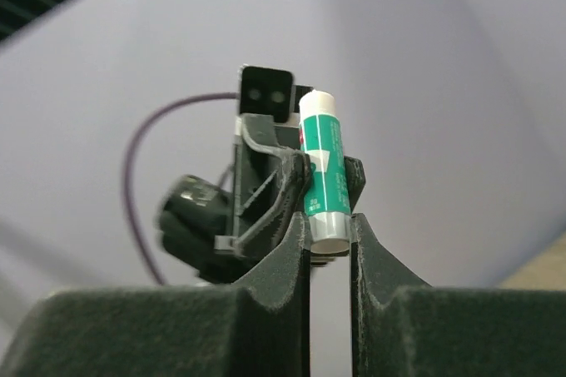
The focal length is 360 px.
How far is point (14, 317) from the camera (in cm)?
70.2
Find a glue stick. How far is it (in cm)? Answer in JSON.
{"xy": [328, 210], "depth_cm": 14.2}
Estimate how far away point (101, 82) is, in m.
0.665
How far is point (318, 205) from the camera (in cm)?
14.4
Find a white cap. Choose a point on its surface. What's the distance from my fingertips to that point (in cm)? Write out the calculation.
Where the fingertips would meet: at (331, 246), depth ≈ 14.8 cm
White cap: at (318, 100), depth ≈ 17.1 cm
Forward = object depth - fingertip depth = 17.1 - 14.8 = 2.3 cm
Right of the fingertips ≈ -0.7 cm
Down from the fingertips ≈ -6.5 cm
Straight-line distance = sqrt(forward^2 + right^2 + down^2) = sqrt(2.3^2 + (-0.7)^2 + (-6.5)^2) = 6.9 cm
